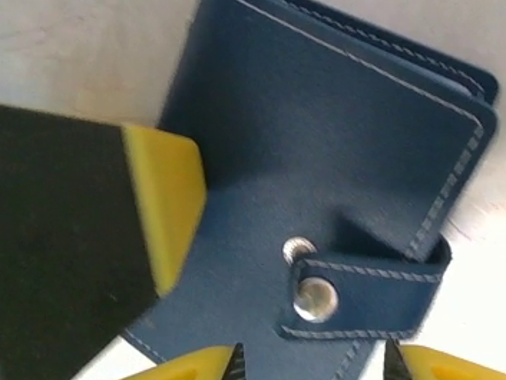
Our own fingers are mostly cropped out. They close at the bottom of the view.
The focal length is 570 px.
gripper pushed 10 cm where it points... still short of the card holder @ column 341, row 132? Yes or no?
no
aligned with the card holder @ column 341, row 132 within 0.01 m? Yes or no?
no
